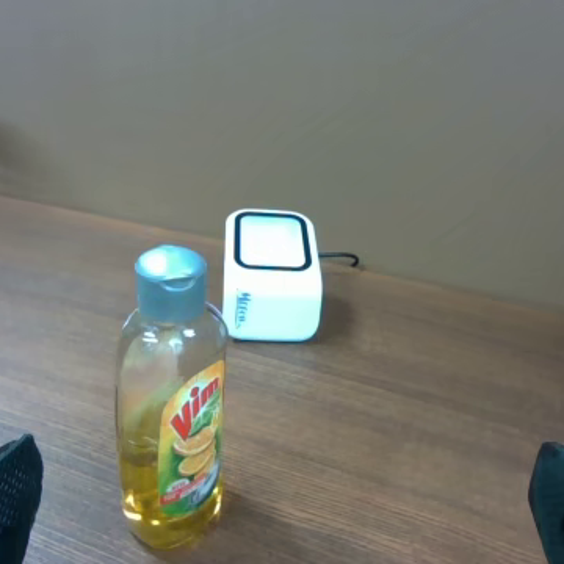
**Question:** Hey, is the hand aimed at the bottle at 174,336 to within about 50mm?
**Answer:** Nope.

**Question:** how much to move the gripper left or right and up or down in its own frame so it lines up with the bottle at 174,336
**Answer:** 51mm left; 47mm down.

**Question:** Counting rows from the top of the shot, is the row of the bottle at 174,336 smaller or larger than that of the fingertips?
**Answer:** Smaller.

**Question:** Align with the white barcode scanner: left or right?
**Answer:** Left.

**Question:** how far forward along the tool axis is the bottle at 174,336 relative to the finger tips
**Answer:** 126mm.

